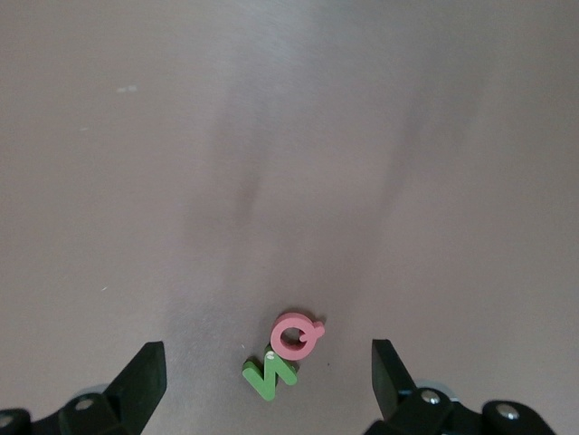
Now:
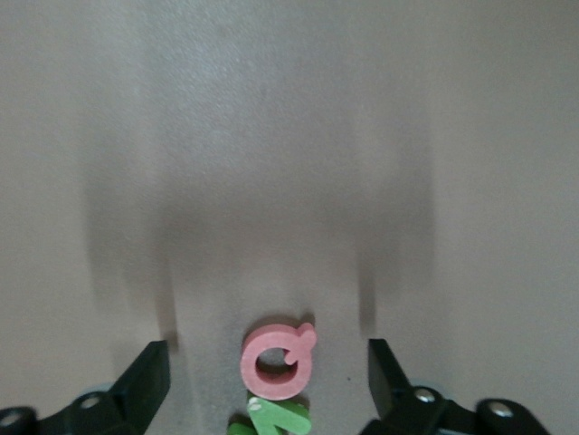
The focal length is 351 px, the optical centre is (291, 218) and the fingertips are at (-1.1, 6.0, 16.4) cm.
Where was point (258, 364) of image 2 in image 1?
[282, 334]
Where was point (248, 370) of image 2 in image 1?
[276, 334]
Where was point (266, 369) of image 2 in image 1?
[284, 338]
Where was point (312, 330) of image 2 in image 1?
[323, 326]
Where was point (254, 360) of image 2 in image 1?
[282, 330]
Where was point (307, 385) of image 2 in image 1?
[304, 357]
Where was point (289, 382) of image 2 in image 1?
[295, 351]
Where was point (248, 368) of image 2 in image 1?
[276, 333]
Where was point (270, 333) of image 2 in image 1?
[296, 319]
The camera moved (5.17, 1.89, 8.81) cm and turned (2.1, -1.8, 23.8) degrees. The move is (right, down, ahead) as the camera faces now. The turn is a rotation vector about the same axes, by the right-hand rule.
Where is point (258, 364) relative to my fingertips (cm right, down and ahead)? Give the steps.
Match in image 1: (282, 334)
Lens distortion: small
Corrected for the turn = (282, 334) rotated by (-2.1, 1.8, -23.8) degrees = (344, 340)
Parallax in x = 344 − 258 = 86 px
Pixels from centre = 344 − 291 = 53 px
Depth = (focal length × move right − pixels from centre × move ahead) / parallax = (351 × 5.17 − 53 × 8.81) / 86 = (1814.67 − 466.93) / 86 = 1347.74 / 86 = 15.7 cm
Right of the camera = (x − centre x) × depth / focal length = (258 − 291) × 15.7 / 351 = -1.5 cm
Down from the camera = (y − centre y) × depth / focal length = (364 − 218) × 15.7 / 351 = 6.5 cm
Offset = (right, down, depth) − fingertips = (-1.5, 6.5, 15.7) − (-1.1, 6.0, 16.4) = (-0.4, 0.5, -0.7) cm
Between the fingers? yes
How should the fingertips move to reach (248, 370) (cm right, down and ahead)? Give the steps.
Match in image 1: (276, 334)
Lens distortion: small
Corrected for the turn = (276, 334) rotated by (-2.1, 1.8, -23.8) degrees = (338, 342)
Parallax in x = 338 − 248 = 90 px
Pixels from centre = 338 − 291 = 47 px
Depth = (focal length × move right − pixels from centre × move ahead) / parallax = (351 × 5.17 − 47 × 8.81) / 90 = (1814.67 − 414.07) / 90 = 1400.6 / 90 = 15.6 cm
Right of the camera = (x − centre x) × depth / focal length = (248 − 291) × 15.6 / 351 = -1.9 cm
Down from the camera = (y − centre y) × depth / focal length = (370 − 218) × 15.6 / 351 = 6.8 cm
Offset = (right, down, depth) − fingertips = (-1.9, 6.8, 15.6) − (-1.1, 6.0, 16.4) = (-0.8, 0.8, -0.8) cm
Between the fingers? yes
